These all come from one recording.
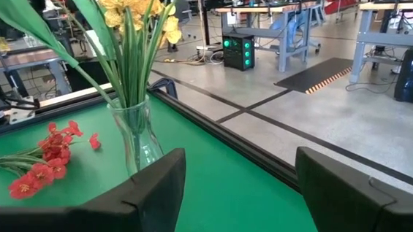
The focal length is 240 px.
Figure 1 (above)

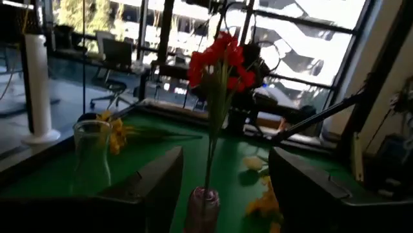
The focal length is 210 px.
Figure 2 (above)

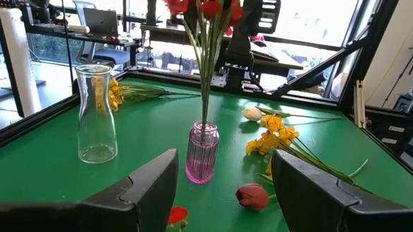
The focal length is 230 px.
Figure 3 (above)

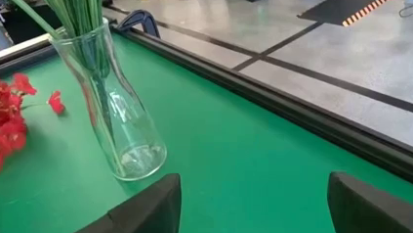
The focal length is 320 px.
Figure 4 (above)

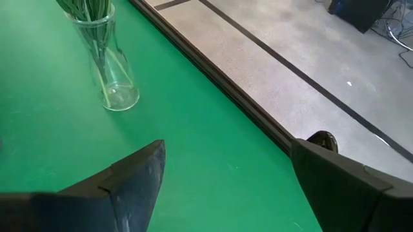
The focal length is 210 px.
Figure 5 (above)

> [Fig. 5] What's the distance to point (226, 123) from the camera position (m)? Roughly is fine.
0.3 metres
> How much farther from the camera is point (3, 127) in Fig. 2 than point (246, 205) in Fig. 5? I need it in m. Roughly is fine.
1.8 metres
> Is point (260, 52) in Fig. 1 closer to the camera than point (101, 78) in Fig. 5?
no
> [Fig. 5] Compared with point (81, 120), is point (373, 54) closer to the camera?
no
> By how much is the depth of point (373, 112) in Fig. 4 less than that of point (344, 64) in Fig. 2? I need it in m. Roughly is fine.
1.6 metres
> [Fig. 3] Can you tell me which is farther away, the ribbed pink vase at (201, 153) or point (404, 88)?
point (404, 88)
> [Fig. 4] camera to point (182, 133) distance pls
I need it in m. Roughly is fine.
0.4 metres
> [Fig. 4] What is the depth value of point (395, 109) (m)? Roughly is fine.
1.5 metres
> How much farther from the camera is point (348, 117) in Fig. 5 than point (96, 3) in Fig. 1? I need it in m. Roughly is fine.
1.3 metres
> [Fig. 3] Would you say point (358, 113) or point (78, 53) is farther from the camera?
point (78, 53)
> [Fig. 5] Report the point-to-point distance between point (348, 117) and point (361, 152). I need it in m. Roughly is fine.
0.3 metres
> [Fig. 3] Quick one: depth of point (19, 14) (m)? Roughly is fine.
1.7 metres
